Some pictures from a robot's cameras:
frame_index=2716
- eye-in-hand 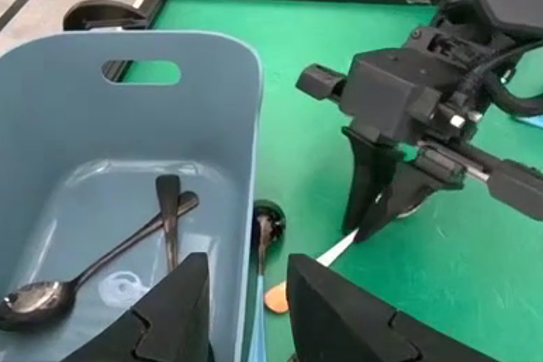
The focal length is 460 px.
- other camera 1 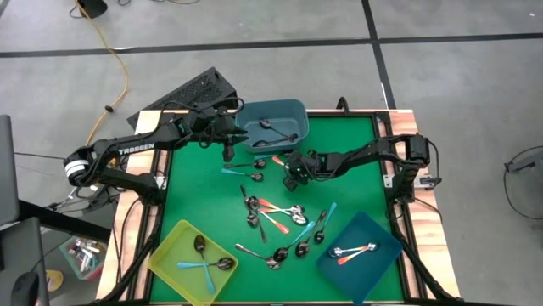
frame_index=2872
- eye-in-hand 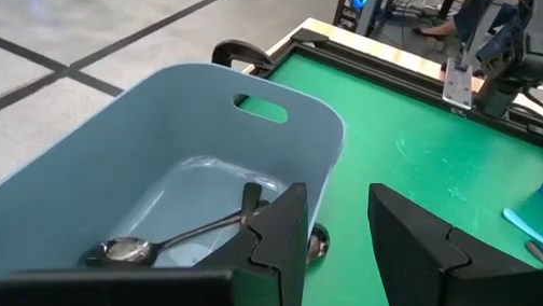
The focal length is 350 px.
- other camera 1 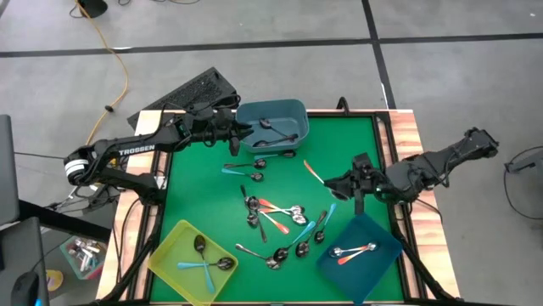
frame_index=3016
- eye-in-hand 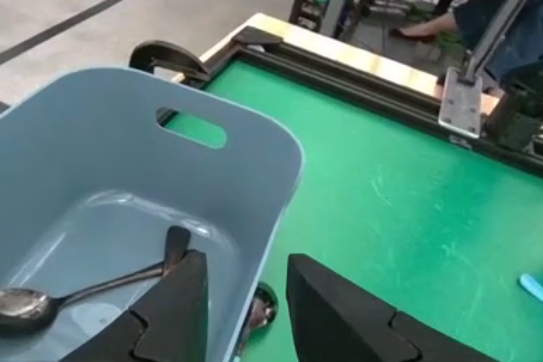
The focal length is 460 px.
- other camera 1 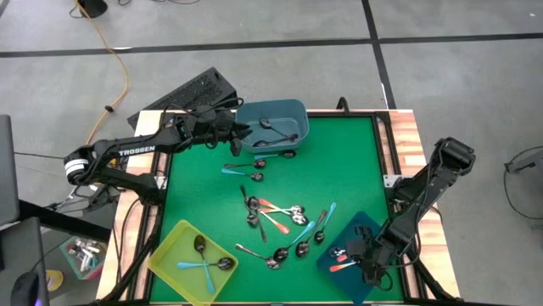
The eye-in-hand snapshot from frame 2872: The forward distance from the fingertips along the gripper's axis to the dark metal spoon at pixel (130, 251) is 14 cm.
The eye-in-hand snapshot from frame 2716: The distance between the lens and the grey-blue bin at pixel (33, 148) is 35 cm.
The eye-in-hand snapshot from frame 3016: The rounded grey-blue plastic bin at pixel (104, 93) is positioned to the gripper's left.
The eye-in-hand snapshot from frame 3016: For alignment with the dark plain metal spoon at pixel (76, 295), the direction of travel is left.
